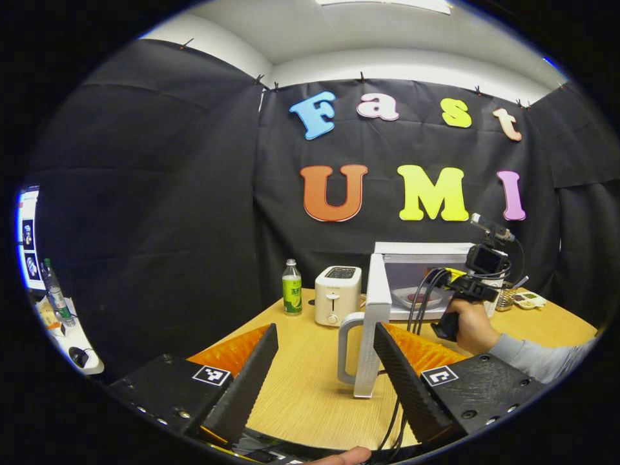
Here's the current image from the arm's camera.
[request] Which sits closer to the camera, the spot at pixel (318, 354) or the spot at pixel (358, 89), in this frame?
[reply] The spot at pixel (318, 354) is in front.
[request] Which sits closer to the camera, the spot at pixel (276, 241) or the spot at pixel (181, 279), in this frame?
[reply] The spot at pixel (181, 279) is in front.
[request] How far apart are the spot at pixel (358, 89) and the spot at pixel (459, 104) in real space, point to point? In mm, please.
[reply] It comes to 609 millimetres.
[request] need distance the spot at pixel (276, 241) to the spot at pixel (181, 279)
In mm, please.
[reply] Straight line: 496 millimetres.
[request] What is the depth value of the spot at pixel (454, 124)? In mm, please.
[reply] Roughly 751 millimetres.
